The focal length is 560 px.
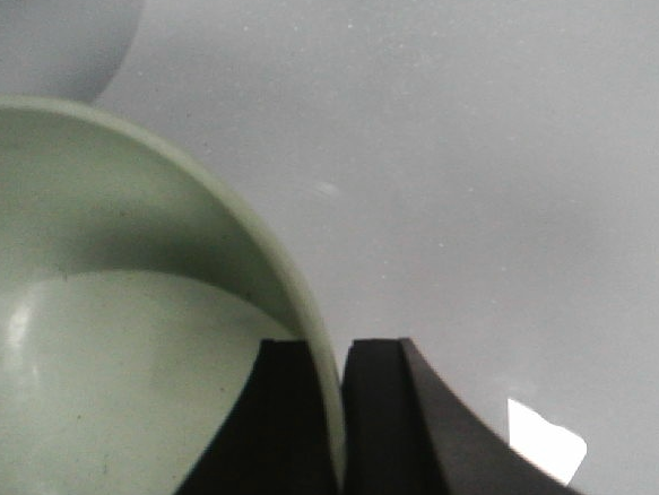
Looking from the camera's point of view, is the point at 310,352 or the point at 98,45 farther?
the point at 98,45

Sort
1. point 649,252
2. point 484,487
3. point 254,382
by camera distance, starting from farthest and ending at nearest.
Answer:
1. point 649,252
2. point 254,382
3. point 484,487

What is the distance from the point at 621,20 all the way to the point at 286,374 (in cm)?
15.8

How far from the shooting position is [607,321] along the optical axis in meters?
0.179

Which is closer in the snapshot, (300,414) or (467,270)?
(300,414)

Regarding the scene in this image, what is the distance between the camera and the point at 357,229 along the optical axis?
0.192 meters

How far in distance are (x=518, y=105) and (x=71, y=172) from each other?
13.7cm

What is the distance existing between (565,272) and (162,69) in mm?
158

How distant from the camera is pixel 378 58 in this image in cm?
19.1

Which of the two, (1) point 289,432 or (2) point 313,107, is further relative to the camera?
(2) point 313,107

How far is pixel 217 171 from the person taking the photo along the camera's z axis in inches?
7.87

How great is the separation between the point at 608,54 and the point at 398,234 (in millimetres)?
87

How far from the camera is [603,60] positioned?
0.178 metres

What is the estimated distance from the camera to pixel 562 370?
7.16 inches

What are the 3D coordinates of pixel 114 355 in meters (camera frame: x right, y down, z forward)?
(-0.061, 0.031, 0.161)

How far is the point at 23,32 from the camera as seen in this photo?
0.707 feet

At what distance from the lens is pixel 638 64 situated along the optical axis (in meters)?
0.176

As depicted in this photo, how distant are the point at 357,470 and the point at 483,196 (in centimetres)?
12.5

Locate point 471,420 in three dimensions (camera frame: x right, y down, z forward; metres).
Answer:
(0.021, 0.026, 0.085)

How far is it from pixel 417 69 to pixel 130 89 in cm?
10.6

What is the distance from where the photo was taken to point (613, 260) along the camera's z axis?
0.585 ft

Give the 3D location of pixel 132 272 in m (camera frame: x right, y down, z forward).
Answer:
(-0.058, 0.007, 0.164)

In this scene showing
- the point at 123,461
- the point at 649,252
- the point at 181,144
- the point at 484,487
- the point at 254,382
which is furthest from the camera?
the point at 181,144
